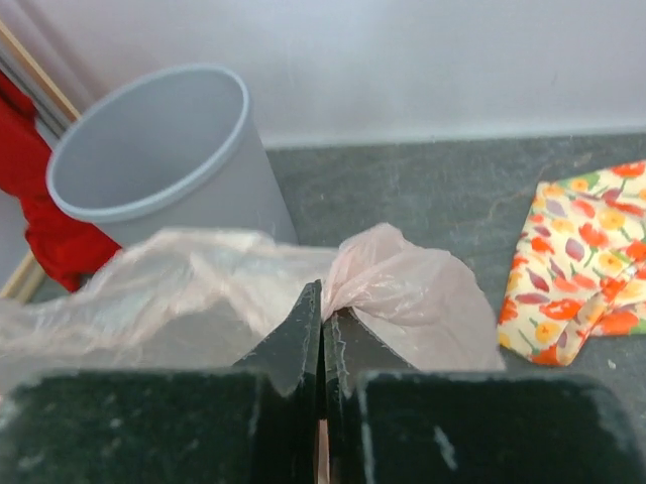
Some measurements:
Which is nearer to the camera, would you say: pixel <72, 78> or pixel <275, 49>? Format: JSON

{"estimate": "pixel <275, 49>"}

Which of the two, pixel <527, 333> or pixel <299, 46>, is further from the camera? Format: JSON

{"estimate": "pixel <299, 46>"}

How much extra depth does pixel <336, 219> have over pixel <221, 86>? [m] No need to be exact. Format: JSON

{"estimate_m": 0.16}

